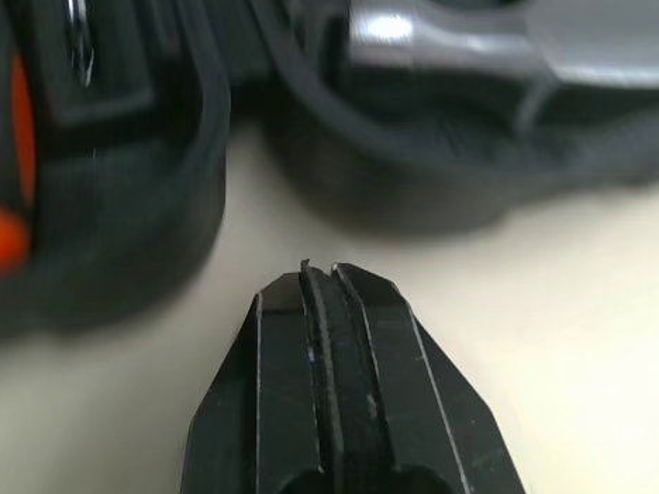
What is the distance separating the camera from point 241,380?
0.066 meters

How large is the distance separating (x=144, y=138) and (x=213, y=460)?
0.224ft

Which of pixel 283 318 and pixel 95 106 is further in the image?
pixel 95 106

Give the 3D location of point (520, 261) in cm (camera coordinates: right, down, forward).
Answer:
(3.7, 0.3, 11.2)

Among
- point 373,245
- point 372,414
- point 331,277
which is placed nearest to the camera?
point 372,414

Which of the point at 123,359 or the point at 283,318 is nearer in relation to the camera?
the point at 283,318

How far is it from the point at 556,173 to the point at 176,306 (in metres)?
0.071

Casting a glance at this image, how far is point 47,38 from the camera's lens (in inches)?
4.18

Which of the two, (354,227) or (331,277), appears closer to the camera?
(331,277)

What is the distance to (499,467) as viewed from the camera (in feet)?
0.195

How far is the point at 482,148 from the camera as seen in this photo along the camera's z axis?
0.096 meters

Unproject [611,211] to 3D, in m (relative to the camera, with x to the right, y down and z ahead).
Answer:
(0.058, -0.007, 0.118)

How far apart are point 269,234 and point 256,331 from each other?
42 millimetres

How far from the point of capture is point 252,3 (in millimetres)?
104

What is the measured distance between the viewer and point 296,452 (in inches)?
2.25

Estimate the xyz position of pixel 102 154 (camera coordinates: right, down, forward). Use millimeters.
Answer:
(-44, -18, 104)

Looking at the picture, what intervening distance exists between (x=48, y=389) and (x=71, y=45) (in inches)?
2.59

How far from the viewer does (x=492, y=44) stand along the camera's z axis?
0.097 metres

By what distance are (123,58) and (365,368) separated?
78 mm

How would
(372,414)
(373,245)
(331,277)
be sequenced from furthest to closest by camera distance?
(373,245), (331,277), (372,414)

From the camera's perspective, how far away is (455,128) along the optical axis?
0.098 meters

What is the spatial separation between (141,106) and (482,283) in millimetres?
73

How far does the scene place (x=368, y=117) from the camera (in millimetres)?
98
